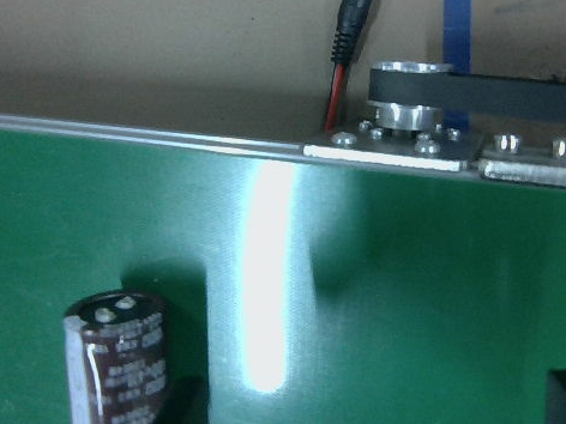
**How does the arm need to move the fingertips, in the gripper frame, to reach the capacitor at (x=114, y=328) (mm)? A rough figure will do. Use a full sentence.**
To bring the fingertips to the capacitor at (x=114, y=328), the gripper must move 79 millimetres to the left, 12 millimetres up and 12 millimetres forward.

